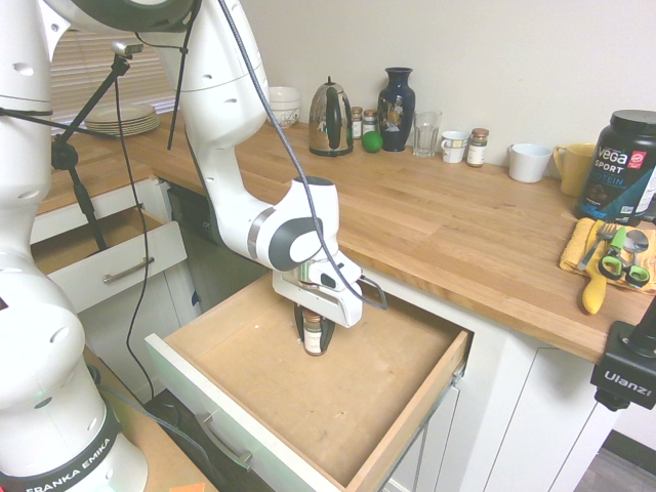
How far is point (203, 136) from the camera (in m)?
0.487
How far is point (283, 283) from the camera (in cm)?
78.4
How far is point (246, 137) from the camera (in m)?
0.494
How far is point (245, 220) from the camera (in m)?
0.615
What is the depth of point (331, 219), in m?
0.660
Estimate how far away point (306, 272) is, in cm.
69.0
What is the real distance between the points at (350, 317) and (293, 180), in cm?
25.2
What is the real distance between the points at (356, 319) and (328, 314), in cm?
5.5
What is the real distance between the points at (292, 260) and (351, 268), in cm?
13.9
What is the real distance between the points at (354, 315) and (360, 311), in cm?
1.8
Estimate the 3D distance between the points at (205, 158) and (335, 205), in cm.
22.1
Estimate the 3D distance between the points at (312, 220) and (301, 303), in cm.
22.7
